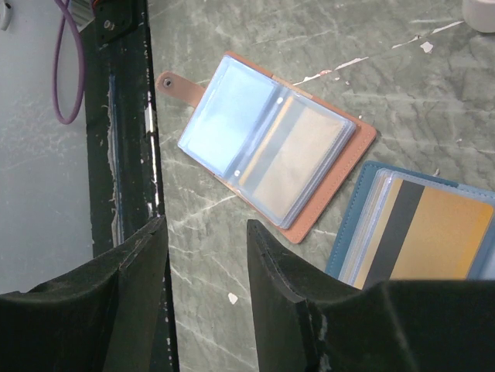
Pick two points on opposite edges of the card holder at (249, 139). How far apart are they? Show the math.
Actual size ≈ 10.0 cm
Edges: (217, 177), (285, 82)
Size in pixels = √((285 - 217)² + (177 - 82)²) = 117 px
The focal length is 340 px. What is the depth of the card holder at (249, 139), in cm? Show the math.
Distance = focal length × actual size / size in pixels = 340 × 10.0 / 117 = 29.1 cm
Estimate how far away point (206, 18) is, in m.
0.34
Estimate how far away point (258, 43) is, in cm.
30.3
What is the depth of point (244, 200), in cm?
30.0
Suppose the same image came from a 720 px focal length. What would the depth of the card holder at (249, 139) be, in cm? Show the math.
Distance = focal length × actual size / size in pixels = 720 × 10.0 / 117 = 61.5 cm
